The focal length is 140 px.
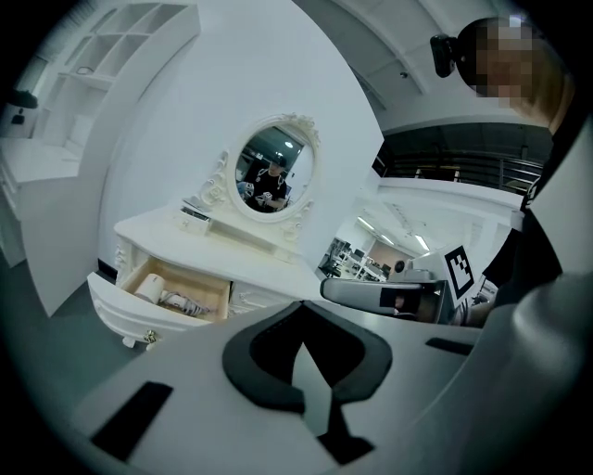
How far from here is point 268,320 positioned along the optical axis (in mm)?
78

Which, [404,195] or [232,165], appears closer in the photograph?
[232,165]

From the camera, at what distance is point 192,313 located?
34.3cm

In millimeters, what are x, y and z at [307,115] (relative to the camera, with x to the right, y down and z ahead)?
(61, -744, 707)

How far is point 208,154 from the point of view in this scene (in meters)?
0.631

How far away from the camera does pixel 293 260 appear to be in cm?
87.7

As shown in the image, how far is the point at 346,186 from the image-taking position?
991 millimetres

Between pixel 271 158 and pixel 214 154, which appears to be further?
pixel 271 158

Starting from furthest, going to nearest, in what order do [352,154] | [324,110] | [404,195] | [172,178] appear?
[404,195]
[352,154]
[324,110]
[172,178]

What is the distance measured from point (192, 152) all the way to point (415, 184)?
3.333 meters

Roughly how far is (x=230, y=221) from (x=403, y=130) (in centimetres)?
508.4

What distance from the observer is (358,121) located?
83.9 cm

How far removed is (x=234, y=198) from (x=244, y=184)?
4.08 inches

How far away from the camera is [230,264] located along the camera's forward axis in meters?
0.523

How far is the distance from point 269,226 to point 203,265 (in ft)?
1.636

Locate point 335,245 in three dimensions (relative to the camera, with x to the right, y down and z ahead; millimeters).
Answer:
(1285, 310, 4565)

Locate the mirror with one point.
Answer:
(274, 171)

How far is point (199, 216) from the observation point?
576 millimetres
